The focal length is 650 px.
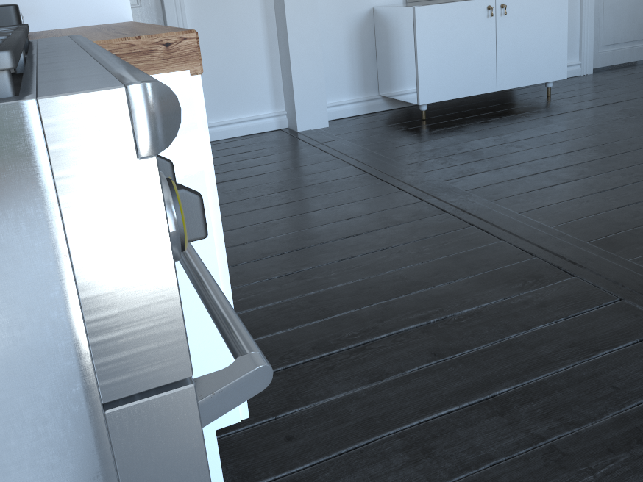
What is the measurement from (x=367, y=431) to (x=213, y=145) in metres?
2.90

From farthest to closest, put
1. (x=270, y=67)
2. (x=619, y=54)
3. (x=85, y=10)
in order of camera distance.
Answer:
(x=619, y=54) → (x=270, y=67) → (x=85, y=10)

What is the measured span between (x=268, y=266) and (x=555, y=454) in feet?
3.90

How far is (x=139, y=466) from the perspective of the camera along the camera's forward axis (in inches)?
16.1

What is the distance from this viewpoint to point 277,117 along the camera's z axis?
4302 millimetres

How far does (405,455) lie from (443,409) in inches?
6.5

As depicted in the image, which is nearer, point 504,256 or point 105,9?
point 105,9

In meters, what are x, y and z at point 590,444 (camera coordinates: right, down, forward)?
(0.54, 0.40, 1.35)

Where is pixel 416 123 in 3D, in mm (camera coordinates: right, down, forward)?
(612, -763, 4140)

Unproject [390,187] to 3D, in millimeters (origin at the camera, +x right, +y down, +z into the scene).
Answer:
(315, -245, 2963)

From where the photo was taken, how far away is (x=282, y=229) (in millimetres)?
2597

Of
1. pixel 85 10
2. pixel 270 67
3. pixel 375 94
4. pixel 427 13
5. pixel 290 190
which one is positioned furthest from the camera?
pixel 375 94

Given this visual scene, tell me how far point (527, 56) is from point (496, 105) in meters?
0.38

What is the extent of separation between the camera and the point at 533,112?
413cm

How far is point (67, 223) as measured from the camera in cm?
34

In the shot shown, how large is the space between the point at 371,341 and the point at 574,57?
4247 mm

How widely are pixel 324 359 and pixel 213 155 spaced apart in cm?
235

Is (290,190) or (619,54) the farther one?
(619,54)

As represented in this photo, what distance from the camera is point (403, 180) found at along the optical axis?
3.03 meters

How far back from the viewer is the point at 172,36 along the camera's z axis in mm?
996

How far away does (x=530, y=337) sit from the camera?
1.72 metres

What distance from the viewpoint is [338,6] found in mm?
4217

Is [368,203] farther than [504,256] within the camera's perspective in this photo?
Yes
